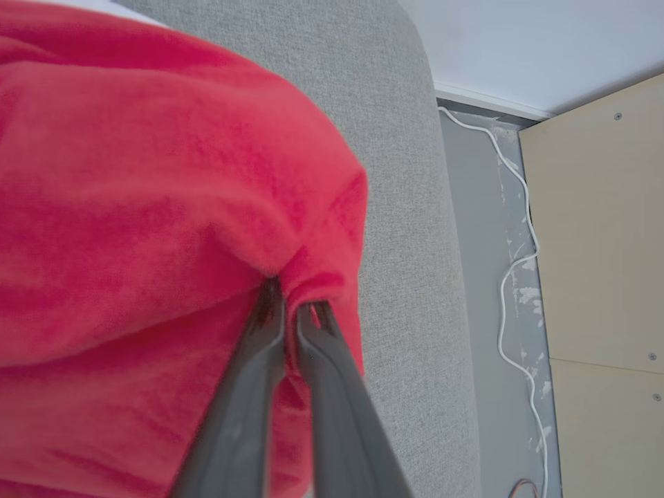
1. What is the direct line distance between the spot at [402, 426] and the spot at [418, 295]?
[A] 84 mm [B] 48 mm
A
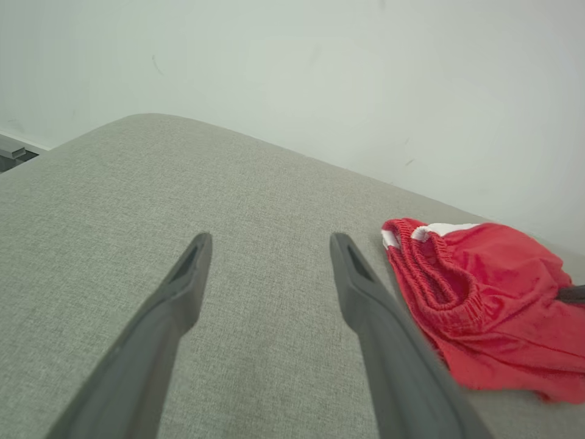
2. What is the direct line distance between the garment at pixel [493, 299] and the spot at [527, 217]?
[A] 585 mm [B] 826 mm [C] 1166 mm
A
